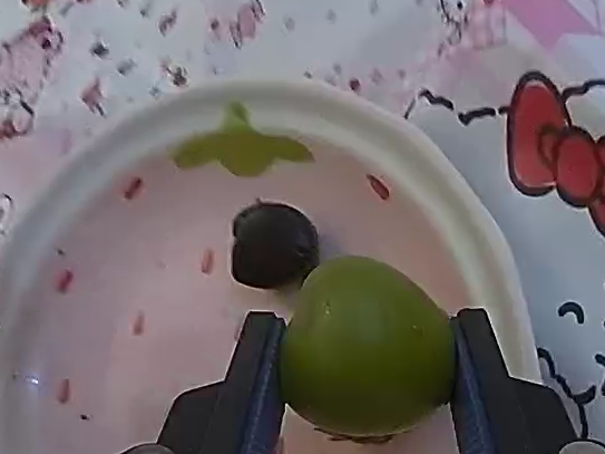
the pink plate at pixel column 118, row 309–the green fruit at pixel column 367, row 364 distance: 6 inches
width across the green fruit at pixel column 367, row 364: 1 inch
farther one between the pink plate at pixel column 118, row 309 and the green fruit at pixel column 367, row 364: The pink plate
